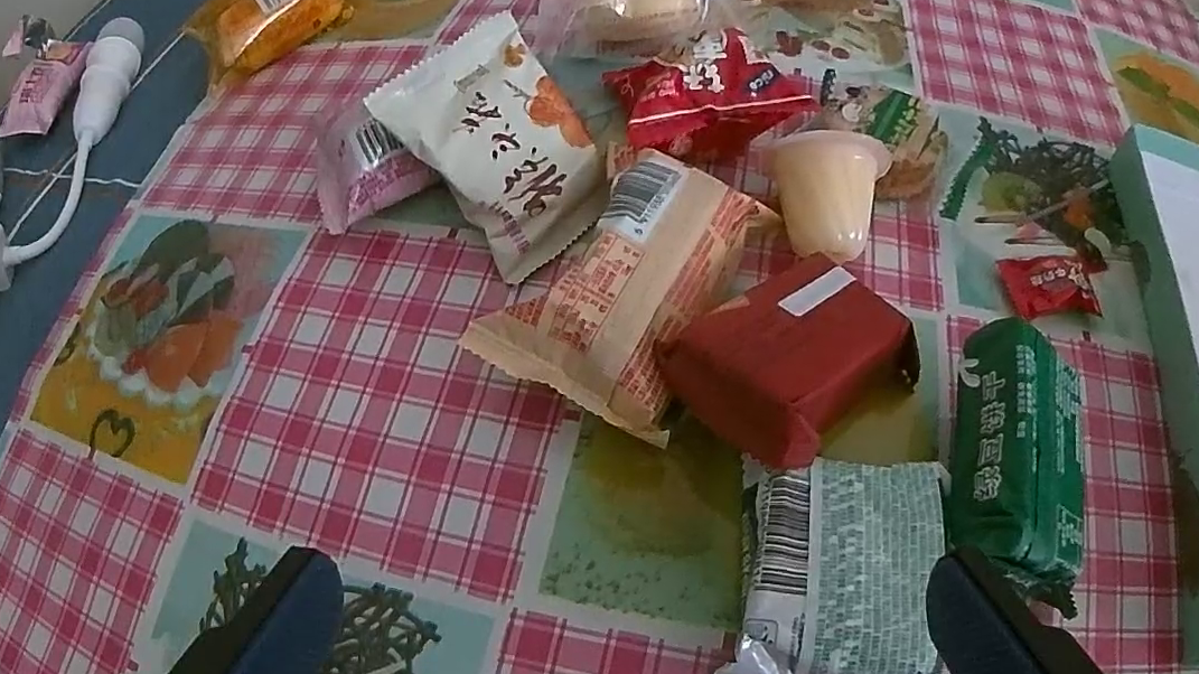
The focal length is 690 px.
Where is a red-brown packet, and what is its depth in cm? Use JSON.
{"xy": [793, 361], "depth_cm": 17.4}
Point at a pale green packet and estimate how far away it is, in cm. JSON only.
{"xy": [843, 584], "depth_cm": 15.3}
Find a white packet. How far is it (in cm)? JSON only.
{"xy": [502, 137], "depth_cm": 22.6}
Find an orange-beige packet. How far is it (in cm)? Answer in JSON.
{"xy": [636, 293], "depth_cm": 18.8}
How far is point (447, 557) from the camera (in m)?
0.187
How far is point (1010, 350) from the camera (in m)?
0.171
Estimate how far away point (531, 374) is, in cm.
18.9
